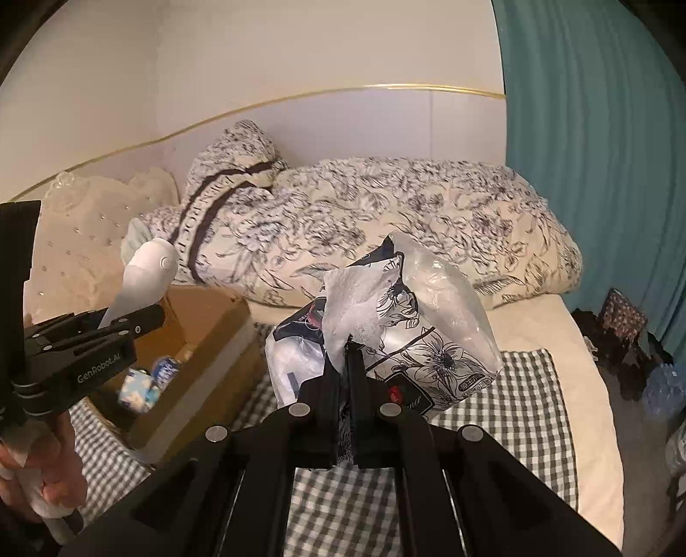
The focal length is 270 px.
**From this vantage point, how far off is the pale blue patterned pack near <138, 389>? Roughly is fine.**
320 mm.

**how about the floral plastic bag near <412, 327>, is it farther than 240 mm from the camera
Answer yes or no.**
No.

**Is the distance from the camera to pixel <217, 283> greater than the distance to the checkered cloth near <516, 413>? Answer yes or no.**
Yes.

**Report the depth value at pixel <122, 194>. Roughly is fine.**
1132 mm.

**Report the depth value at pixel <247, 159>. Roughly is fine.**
824 mm.

